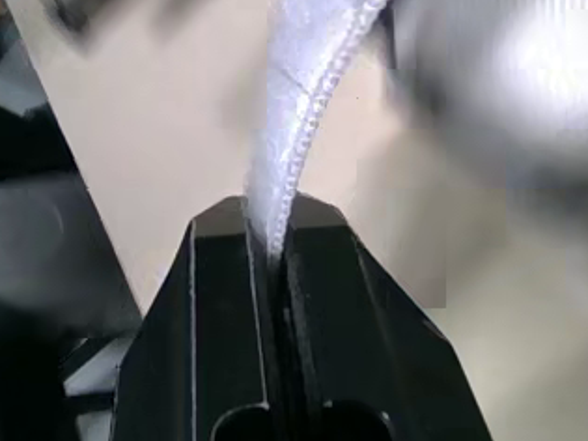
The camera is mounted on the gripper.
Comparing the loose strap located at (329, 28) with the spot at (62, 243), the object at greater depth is the spot at (62, 243).
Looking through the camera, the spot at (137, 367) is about 68 millimetres away.
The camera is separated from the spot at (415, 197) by 155 millimetres.
